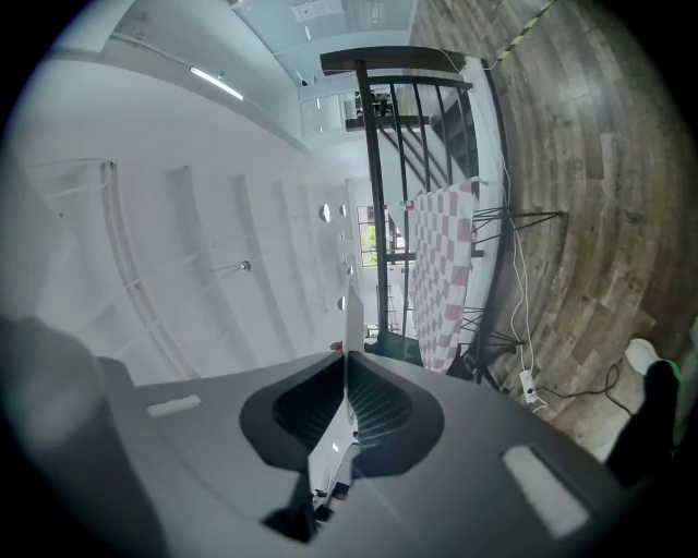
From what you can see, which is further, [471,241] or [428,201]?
[428,201]

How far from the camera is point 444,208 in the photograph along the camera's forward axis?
65.5 centimetres

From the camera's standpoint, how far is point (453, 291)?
0.661 m

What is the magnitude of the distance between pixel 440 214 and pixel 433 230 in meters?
0.129

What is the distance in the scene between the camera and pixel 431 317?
93.3cm

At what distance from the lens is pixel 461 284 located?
62.9cm

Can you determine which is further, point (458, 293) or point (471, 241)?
point (458, 293)

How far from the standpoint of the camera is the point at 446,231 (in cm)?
66.3

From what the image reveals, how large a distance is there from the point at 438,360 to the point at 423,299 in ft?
1.363

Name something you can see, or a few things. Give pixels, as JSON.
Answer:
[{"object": "plate", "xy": [351, 327]}]

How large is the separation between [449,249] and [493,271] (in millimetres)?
961

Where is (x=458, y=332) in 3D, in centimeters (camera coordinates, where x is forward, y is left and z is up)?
(73.9, -55.0, -30.4)

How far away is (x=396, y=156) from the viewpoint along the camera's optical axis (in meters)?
2.323

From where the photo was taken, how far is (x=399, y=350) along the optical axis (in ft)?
4.943

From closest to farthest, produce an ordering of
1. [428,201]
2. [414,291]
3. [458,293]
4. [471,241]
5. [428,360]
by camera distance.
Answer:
[471,241] → [458,293] → [428,201] → [428,360] → [414,291]

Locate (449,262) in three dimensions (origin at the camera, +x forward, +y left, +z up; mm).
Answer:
(662, -430, 51)

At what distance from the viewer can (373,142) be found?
1.036 metres

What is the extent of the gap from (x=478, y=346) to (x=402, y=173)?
170.7 centimetres
